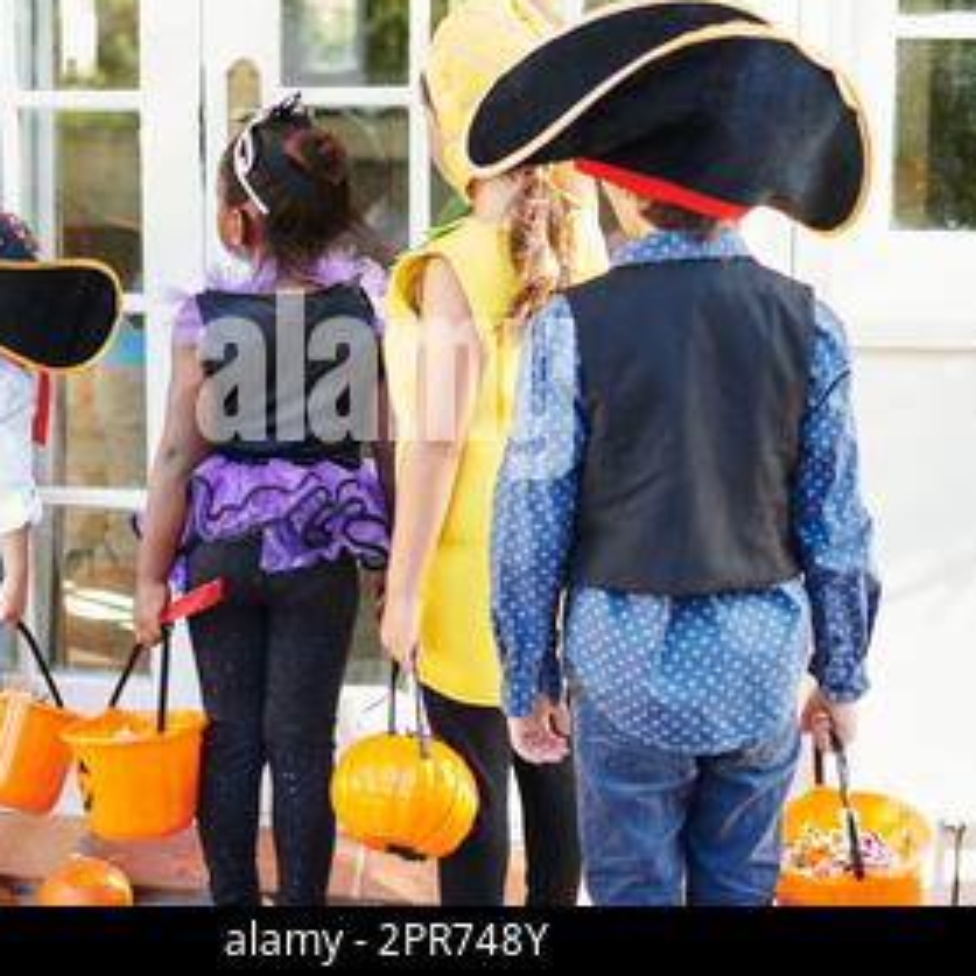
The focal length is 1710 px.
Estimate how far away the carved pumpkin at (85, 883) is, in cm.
317.0
